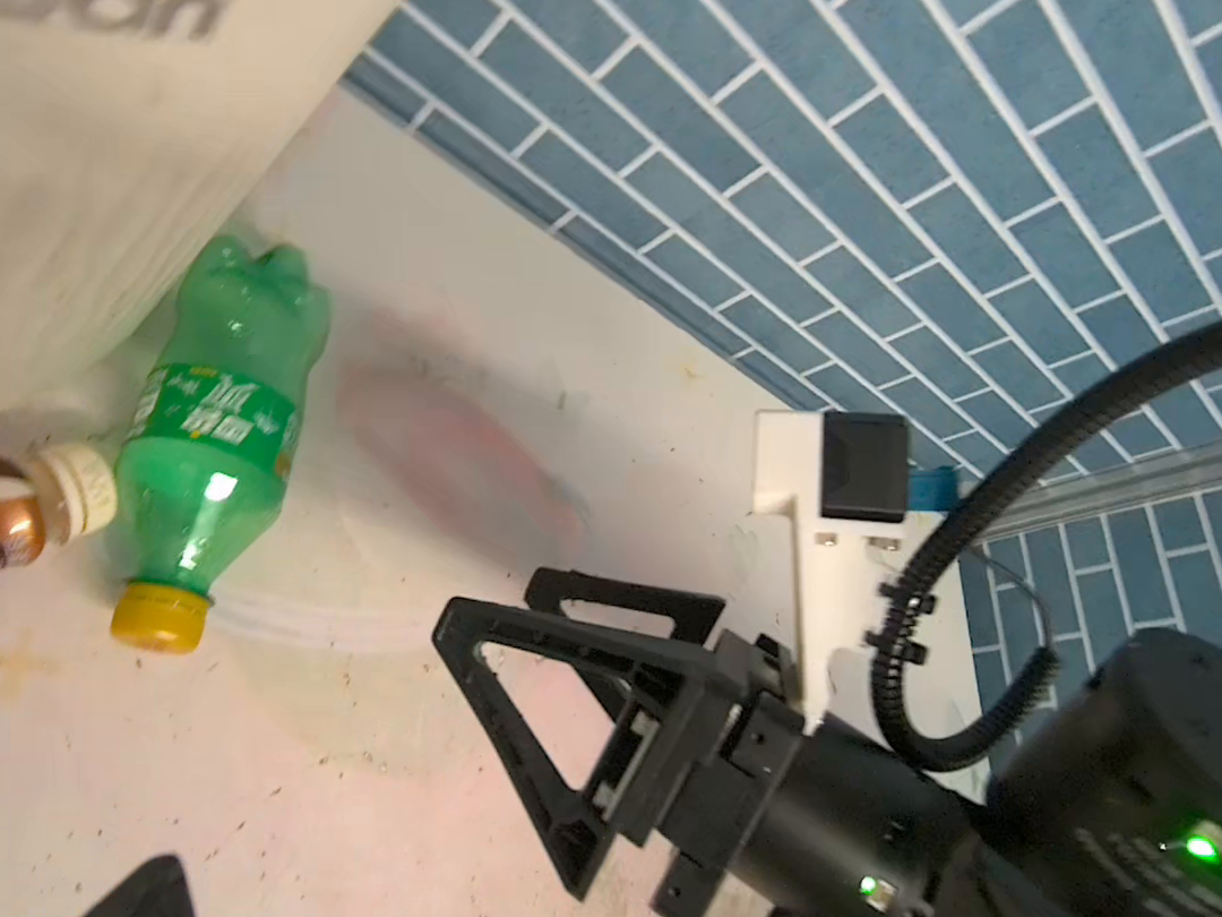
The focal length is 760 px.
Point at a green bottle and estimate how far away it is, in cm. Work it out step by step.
Position in the image: (208, 454)
Edges: (155, 649), (261, 255)
Apparent span = √((261 - 155)² + (649 - 255)²) = 408 px
True span ≈ 15.7 cm
Distance from the camera = focal length × true span / apparent span = 760 × 15.7 / 408 = 29.2 cm
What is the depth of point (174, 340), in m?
0.306
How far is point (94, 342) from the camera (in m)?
0.270
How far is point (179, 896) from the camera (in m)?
0.091
